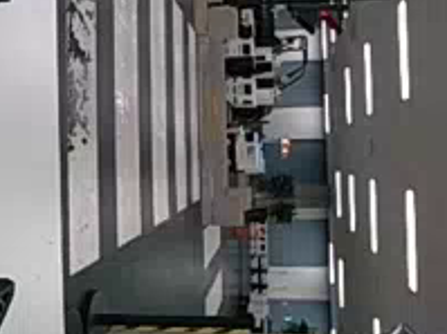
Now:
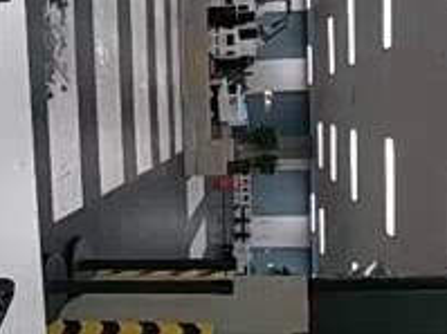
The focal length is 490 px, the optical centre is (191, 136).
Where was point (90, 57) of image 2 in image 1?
[111, 108]
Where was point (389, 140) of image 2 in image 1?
[410, 191]
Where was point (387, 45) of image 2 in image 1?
[405, 97]
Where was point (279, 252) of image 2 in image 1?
[297, 304]
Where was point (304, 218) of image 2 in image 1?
[322, 269]
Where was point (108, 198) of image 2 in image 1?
[125, 250]
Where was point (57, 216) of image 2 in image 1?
[73, 269]
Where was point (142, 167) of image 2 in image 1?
[159, 217]
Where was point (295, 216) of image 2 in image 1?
[313, 267]
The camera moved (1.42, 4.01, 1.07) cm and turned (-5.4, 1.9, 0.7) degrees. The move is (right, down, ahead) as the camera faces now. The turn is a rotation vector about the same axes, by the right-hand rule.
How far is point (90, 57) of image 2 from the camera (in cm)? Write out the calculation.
In image 1: (111, 108)
Lens distortion: small
Without the rotation = (111, 108) rotated by (5.4, -1.9, -0.7) degrees = (93, 62)
Parallax in y = 62 - 57 = 5 px, too small to triangulate
Depth ≈ 303.3 cm
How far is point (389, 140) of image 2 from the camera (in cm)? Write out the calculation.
In image 1: (410, 191)
Lens distortion: small
Without the rotation = (410, 191) rotated by (5.4, -1.9, -0.7) degrees = (390, 142)
Parallax in y = 142 - 140 = 2 px, too small to triangulate
Depth ≈ 621.9 cm
